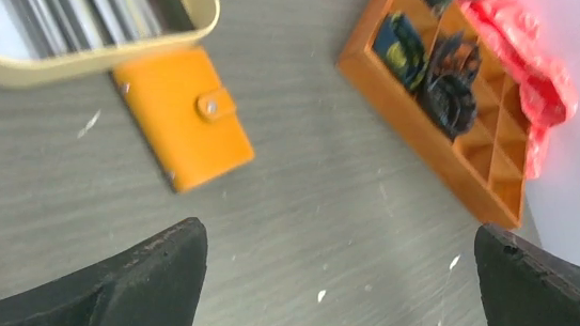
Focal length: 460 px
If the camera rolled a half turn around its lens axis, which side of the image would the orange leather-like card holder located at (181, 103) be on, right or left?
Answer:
right
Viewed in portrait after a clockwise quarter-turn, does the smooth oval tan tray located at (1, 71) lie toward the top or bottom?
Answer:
top
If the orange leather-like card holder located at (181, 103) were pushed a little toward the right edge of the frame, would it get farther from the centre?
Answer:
no
